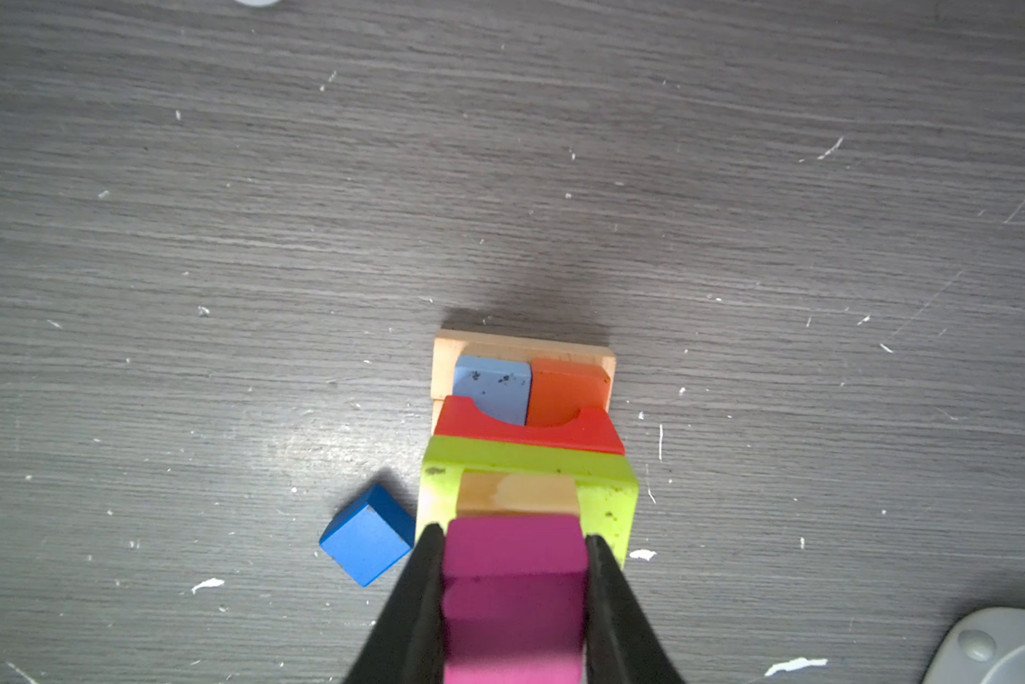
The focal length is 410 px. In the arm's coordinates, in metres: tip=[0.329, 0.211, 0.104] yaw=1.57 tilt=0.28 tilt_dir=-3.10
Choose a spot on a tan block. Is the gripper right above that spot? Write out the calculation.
Tan block: at (494, 494)
Going straight down, the gripper lands at: (528, 553)
Offset right in the image ≈ -0.008 m
Offset up in the image ≈ 0.010 m
Image right, in the arm's axes = (cos(yaw), sin(yaw)) = (cos(1.57), sin(1.57)) = (0.001, 1.000)
Image up, in the arm's axes = (-sin(yaw), cos(yaw)) = (-1.000, 0.001)
Move = offset right * image right + offset up * image up = -0.008 * (0.001, 1.000) + 0.010 * (-1.000, 0.001) = (-0.010, -0.008) m
Target = tip + move = (0.329, 0.211) + (-0.010, -0.008) = (0.319, 0.203) m
Distance to move = sqrt((-0.010)^2 + (-0.008)^2) = 0.013 m
Lined up (within 0.02 m)? 0.013 < 0.02, so yes
